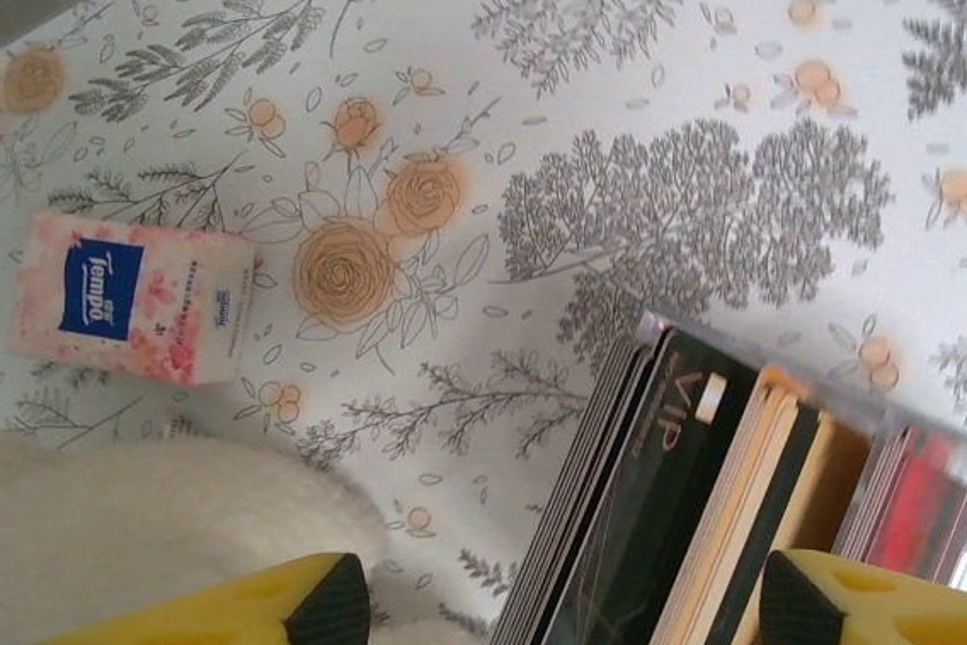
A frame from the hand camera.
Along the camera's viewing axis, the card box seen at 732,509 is 15.9cm out.
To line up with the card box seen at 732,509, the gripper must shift right.
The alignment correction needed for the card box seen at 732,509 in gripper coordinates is 4.2cm to the right and 3.4cm down.
